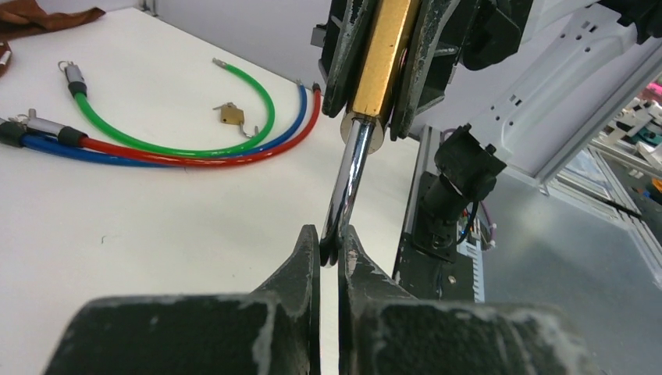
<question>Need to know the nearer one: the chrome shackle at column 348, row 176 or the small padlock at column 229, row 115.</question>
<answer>The chrome shackle</answer>
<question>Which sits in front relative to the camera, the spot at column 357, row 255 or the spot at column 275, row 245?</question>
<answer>The spot at column 357, row 255</answer>
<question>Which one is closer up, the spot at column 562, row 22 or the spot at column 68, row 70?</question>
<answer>The spot at column 68, row 70</answer>
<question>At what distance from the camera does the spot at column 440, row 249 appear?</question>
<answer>0.490 meters</answer>
